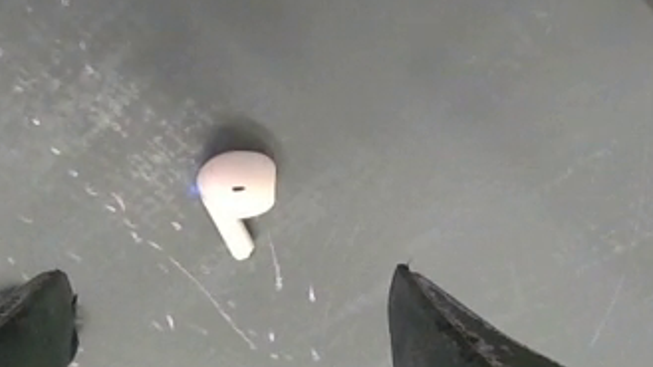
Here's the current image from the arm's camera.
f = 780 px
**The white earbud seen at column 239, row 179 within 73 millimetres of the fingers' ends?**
yes

